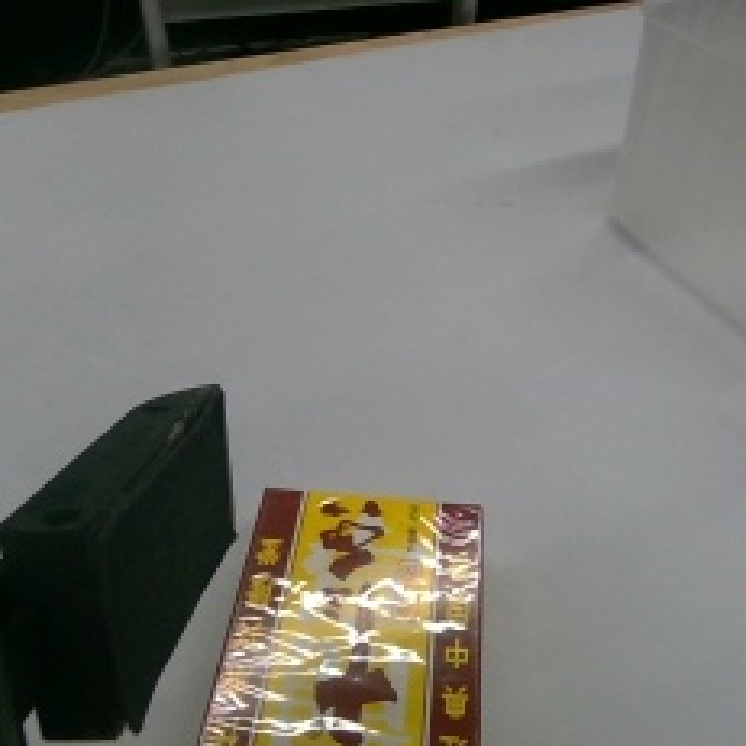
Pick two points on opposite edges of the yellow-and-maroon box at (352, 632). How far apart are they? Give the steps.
Actual size ≈ 5.6 cm
Opposite edges: (227, 632), (479, 632)
Size in the image = 479 - 227 = 252 px
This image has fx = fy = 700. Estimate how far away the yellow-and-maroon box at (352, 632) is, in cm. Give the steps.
Depth = focal length · actual size / size in the image = 700 · 5.6 / 252 = 15.6 cm
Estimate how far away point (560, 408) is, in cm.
24.2
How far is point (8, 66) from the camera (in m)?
1.400
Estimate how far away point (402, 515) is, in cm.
18.0
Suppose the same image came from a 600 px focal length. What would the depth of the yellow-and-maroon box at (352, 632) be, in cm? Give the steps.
Depth = focal length · actual size / size in the image = 600 · 5.6 / 252 = 13.3 cm
